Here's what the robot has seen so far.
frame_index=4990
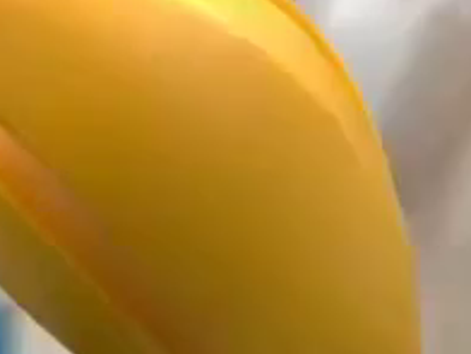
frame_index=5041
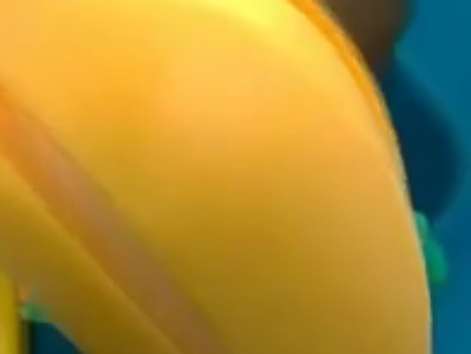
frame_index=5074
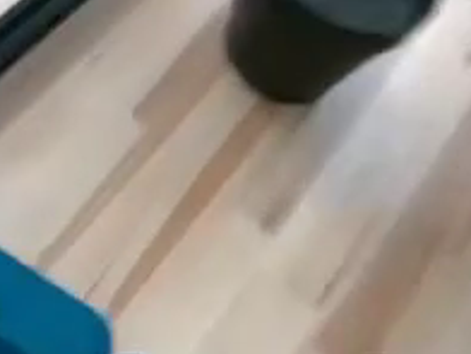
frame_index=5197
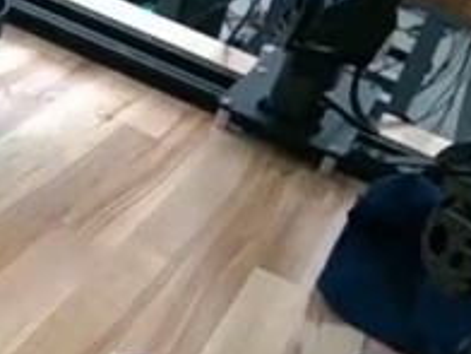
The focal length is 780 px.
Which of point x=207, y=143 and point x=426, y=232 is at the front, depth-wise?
Point x=426, y=232.
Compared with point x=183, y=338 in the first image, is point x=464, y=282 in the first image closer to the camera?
No.
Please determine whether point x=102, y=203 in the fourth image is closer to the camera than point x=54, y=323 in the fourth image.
No.
